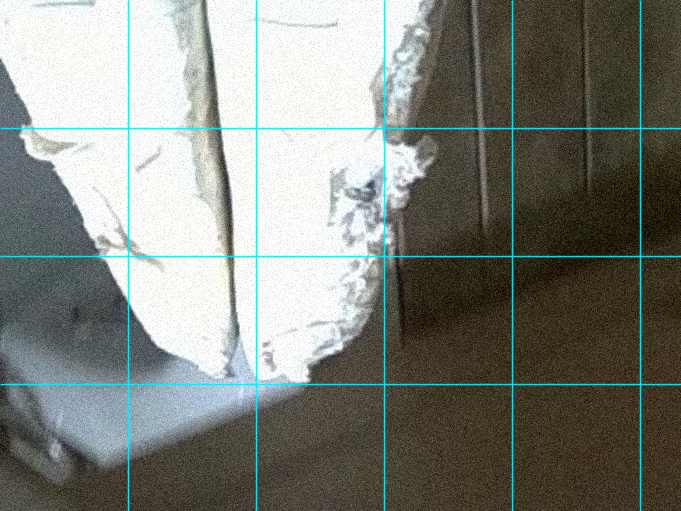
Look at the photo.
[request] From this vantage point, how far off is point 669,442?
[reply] 43 cm
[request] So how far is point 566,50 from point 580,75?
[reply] 2 cm
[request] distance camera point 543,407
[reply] 47 cm
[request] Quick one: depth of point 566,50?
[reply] 62 cm
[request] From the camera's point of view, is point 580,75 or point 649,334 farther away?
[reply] Point 580,75
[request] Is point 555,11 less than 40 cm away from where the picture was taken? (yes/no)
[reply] No
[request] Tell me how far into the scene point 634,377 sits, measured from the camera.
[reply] 49 cm
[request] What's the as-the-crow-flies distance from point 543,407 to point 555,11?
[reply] 24 cm
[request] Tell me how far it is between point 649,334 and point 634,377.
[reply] 5 cm
